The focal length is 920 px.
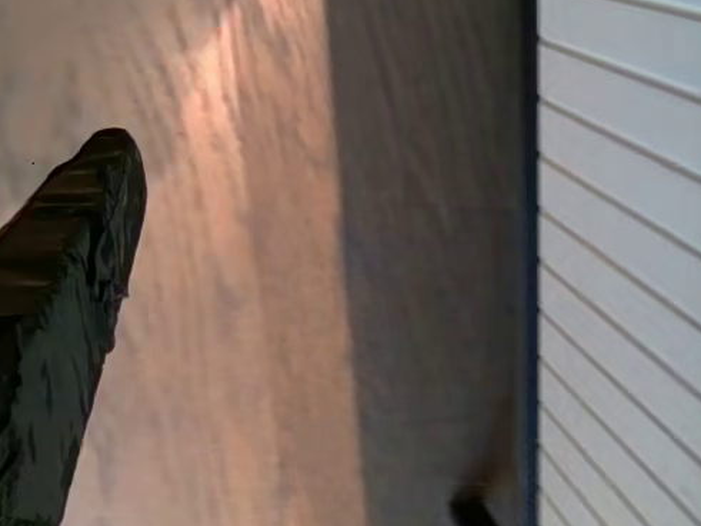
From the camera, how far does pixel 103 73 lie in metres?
0.39

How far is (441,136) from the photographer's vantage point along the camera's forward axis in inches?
17.37

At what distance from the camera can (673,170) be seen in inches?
9.49

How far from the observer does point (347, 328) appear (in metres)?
0.47

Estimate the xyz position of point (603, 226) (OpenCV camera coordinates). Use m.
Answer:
(0.081, -0.012, 0.289)

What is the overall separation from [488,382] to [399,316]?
7.0 cm

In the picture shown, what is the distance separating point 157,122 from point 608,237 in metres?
0.21

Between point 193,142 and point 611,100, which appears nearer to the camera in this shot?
point 611,100

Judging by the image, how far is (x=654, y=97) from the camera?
0.24 metres

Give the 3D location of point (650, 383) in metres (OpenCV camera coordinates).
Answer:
(0.091, 0.036, 0.275)

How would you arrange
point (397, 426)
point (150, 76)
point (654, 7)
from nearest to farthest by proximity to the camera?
1. point (654, 7)
2. point (150, 76)
3. point (397, 426)

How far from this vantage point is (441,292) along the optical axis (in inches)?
18.63

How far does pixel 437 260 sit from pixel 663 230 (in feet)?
0.71

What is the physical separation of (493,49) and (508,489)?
25.5 cm

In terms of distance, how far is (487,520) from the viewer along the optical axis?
0.52 metres

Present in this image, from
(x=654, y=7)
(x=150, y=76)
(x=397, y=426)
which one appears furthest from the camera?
(x=397, y=426)

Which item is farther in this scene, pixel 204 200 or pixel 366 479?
pixel 366 479

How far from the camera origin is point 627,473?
301 millimetres

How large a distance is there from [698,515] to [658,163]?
10.0cm

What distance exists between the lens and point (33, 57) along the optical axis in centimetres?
38.1

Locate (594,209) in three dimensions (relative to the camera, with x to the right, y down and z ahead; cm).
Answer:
(7.9, -1.7, 29.4)

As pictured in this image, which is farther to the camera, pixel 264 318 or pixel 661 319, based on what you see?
pixel 264 318

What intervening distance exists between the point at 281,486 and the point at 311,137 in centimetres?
18.8
